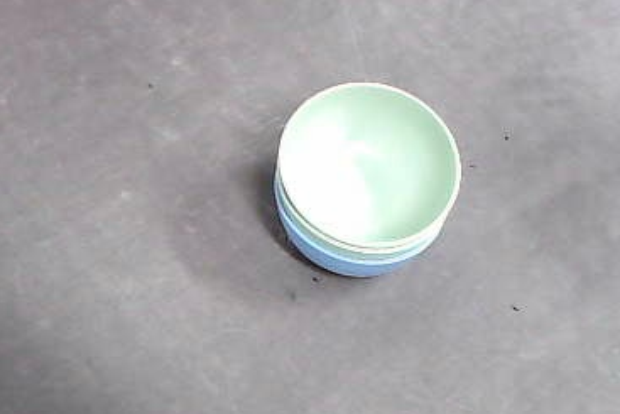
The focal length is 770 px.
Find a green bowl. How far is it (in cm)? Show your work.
Location: (369, 163)
Edge pixels: (277, 167), (458, 167)
Apparent span = 458 - 277 = 181 px
Real span ~ 14.6 cm
Depth = focal length * real span / apparent span = 770 * 14.6 / 181 = 62.1 cm
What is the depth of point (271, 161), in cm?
68.1
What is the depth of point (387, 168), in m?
0.652
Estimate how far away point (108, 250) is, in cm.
61.0
